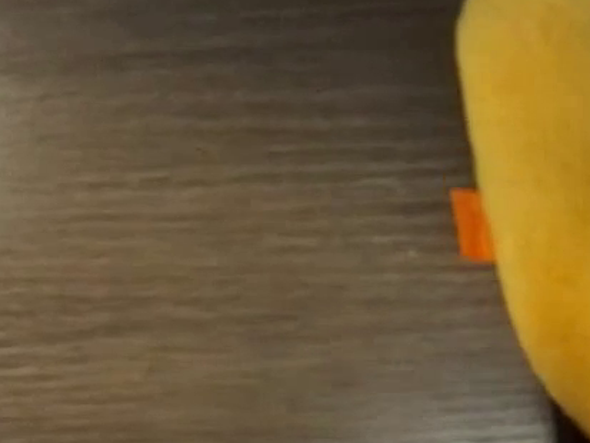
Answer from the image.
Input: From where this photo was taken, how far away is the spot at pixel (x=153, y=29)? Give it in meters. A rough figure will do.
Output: ~0.16 m.
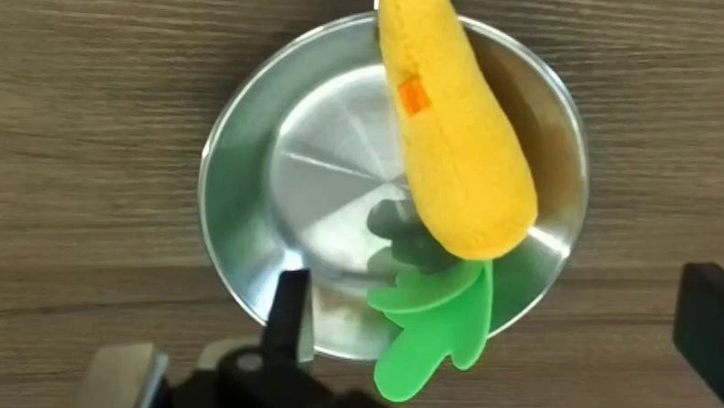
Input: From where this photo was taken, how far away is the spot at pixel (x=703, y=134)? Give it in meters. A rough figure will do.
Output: ~0.25 m.
